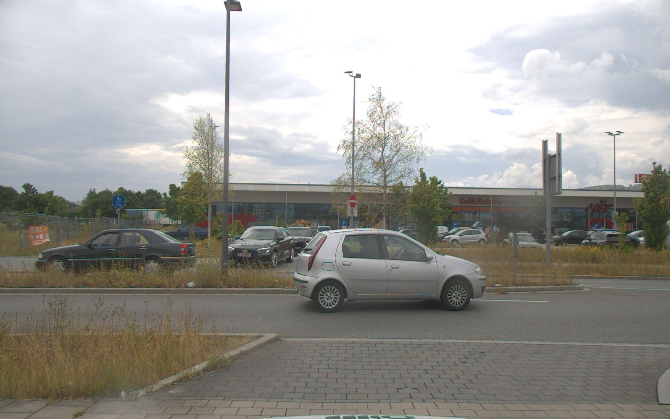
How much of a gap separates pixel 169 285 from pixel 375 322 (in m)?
5.60

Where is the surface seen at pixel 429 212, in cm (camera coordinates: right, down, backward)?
(509, 35, -3231)

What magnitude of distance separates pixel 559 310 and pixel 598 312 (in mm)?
692

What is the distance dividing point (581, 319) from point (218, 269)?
8025 mm

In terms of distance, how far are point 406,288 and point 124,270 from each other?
7.69 m

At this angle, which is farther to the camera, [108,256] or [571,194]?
[571,194]

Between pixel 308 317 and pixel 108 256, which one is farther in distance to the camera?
pixel 108 256

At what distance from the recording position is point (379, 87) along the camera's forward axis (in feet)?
93.3

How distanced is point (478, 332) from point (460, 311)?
72.6 inches

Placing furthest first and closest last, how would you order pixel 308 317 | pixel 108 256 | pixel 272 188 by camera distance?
pixel 272 188 > pixel 108 256 > pixel 308 317

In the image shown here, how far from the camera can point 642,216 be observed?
32314 mm

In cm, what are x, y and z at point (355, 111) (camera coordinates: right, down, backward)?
(91, -545, -3411)

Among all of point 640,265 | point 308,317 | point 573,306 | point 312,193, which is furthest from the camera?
point 312,193

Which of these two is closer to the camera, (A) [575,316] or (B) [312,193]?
(A) [575,316]

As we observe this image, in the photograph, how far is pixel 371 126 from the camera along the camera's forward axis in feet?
91.8

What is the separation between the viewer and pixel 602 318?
32.8ft

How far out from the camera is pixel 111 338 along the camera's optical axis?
669 centimetres

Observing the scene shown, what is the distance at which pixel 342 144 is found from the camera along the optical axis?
28181 mm

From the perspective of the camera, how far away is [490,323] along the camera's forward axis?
31.0ft

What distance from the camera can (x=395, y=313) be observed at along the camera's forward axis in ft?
33.6

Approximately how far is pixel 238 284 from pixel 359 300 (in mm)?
3738

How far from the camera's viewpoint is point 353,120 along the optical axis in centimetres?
2793

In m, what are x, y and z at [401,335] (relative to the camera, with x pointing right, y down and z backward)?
(0.91, 1.84, -8.38)
